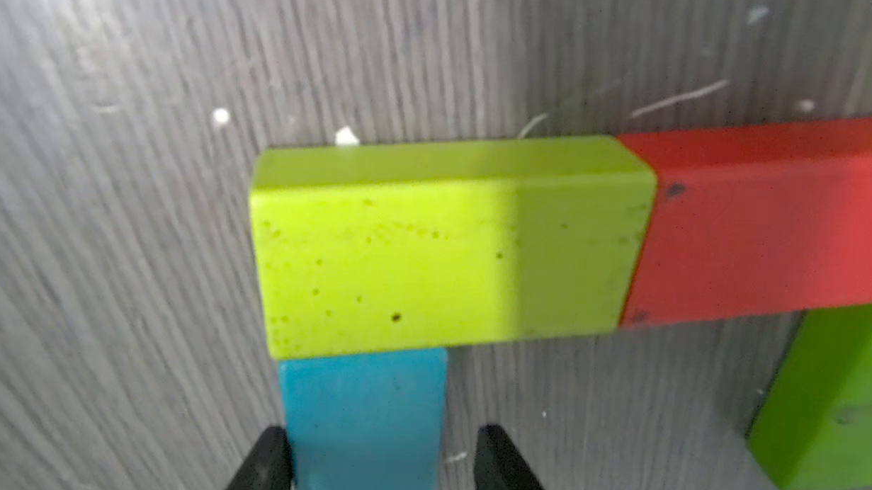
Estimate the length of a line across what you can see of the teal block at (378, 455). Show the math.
Physical span ≈ 2.7 cm
Edge pixels: (294, 462), (441, 450)
Apparent span = √((441 − 294)² + (462 − 450)²) = 147 px
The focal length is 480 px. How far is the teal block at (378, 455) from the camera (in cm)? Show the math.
Distance = focal length × physical span ÷ apparent span = 480 × 2.7 ÷ 147 = 8.8 cm
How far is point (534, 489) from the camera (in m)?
0.074
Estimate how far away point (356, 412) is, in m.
0.084
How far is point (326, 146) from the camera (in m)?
0.076
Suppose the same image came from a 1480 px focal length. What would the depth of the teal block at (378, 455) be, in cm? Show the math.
Distance = focal length × physical span ÷ apparent span = 1480 × 2.7 ÷ 147 = 27.2 cm
